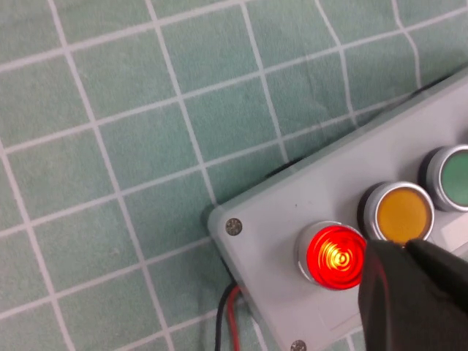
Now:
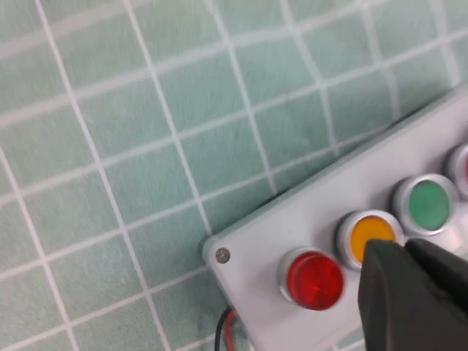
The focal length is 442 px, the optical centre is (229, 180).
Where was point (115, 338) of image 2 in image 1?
[107, 313]
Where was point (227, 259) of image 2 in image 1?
[239, 231]
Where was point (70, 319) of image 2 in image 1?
[56, 291]
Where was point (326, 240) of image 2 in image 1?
[350, 214]
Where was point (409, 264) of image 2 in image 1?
on the gripper
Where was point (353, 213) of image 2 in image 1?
[381, 184]
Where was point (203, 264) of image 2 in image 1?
[207, 235]
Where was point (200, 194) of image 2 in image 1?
[205, 160]
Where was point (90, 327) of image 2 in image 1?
[79, 300]
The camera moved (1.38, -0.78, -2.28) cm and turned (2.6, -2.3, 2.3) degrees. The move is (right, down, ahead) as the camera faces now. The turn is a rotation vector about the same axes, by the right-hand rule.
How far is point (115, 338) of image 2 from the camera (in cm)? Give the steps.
Same point in image 1: (107, 313)
Lens distortion: small
Without the rotation = (107, 313) rotated by (-2.6, 2.3, -2.3) degrees = (130, 338)
Disparity in x = 130 - 115 = 15 px
Pixels from centre = 130 - 229 = -99 px
Depth = (focal length × move right - pixels from centre × move ahead) / disparity = (442 × 1.38 - (-99) × (-2.28)) / 15 = (609.96 - 225.72) / 15 = 384.24 / 15 = 25.6 cm
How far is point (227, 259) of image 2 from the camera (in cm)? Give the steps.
Same point in image 1: (239, 231)
Lens distortion: small
Without the rotation = (239, 231) rotated by (-2.6, 2.3, -2.3) degrees = (259, 251)
Disparity in x = 259 - 227 = 32 px
Pixels from centre = 259 - 229 = 30 px
Depth = (focal length × move right - pixels from centre × move ahead) / disparity = (442 × 1.38 - 30 × (-2.28)) / 32 = (609.96 - (-68.4)) / 32 = 678.36 / 32 = 21.2 cm
